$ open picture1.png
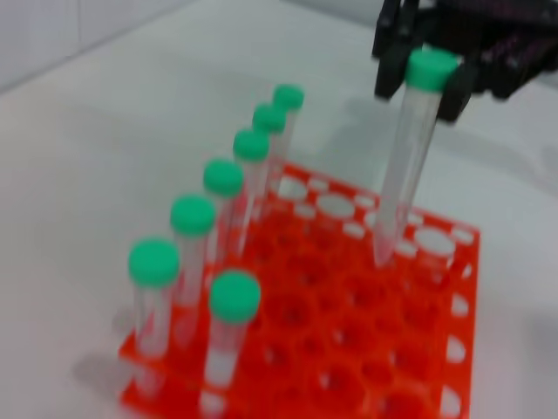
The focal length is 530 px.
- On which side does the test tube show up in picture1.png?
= left
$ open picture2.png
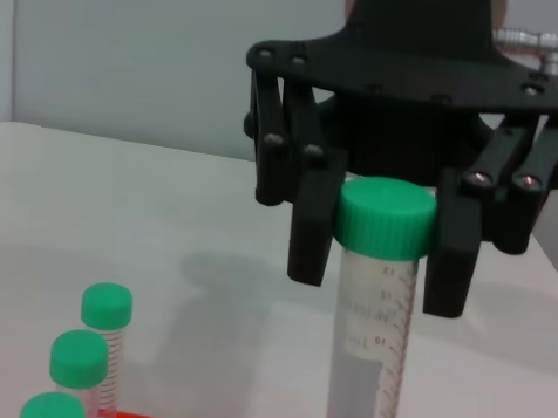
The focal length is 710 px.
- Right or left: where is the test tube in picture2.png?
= right
